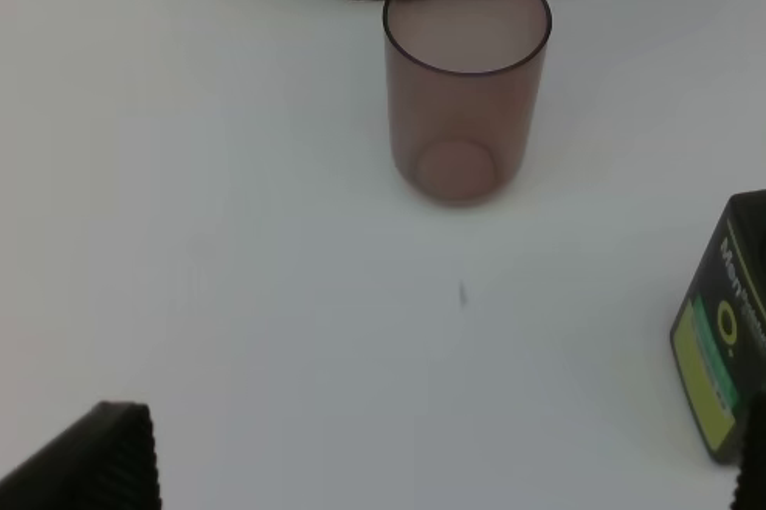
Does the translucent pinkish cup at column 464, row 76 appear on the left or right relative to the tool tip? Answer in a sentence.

The side of the gripper that the translucent pinkish cup at column 464, row 76 is on is the right.

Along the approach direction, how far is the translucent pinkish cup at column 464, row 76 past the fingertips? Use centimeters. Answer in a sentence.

Projected onto the approach axis, the distance from the fingertips to the translucent pinkish cup at column 464, row 76 comes to 24cm.

